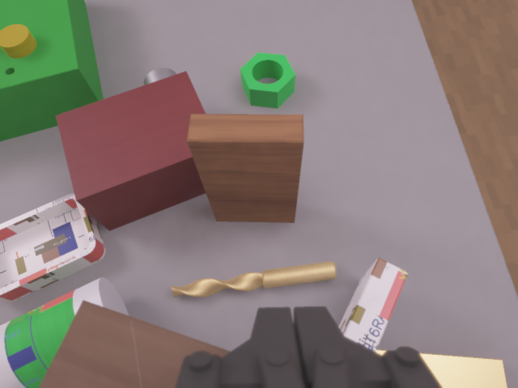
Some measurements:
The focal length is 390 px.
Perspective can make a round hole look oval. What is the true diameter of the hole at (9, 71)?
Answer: ~0.7 centimeters.
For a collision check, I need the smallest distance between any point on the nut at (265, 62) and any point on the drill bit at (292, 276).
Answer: ~13.2 centimeters.
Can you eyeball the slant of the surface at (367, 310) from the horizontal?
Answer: ~0°.
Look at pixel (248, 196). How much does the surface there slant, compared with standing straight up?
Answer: ~0°.
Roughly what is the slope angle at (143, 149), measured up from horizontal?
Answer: ~0°.
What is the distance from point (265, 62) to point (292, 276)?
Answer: ~17.4 centimeters.
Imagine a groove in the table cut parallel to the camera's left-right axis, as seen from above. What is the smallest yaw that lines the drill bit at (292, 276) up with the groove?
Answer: ~7°.
